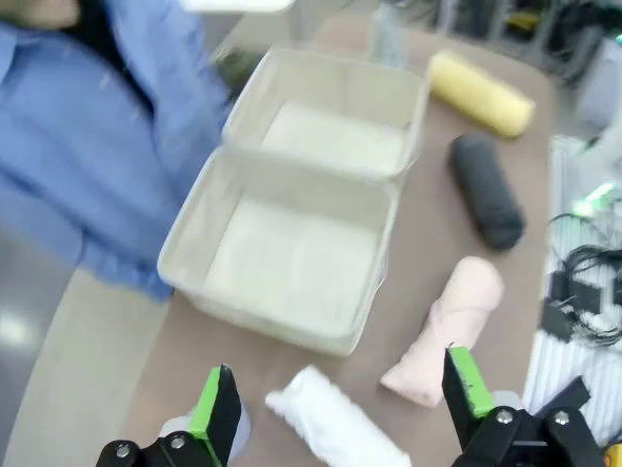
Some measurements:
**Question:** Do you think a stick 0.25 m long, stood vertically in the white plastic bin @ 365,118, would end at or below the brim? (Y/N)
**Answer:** N.

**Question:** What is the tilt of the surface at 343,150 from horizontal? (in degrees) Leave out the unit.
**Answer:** 1

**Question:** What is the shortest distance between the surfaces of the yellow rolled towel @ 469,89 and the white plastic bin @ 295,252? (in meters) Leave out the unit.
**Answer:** 0.30

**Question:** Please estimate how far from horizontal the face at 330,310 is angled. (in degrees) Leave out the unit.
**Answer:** 1

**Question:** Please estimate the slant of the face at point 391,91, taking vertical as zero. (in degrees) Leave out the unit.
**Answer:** 4

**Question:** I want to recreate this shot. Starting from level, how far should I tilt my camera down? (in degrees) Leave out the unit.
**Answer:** 65

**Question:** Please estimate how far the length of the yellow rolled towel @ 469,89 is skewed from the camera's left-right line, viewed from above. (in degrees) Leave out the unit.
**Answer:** 40

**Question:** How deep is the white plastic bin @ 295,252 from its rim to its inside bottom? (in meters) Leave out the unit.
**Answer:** 0.13

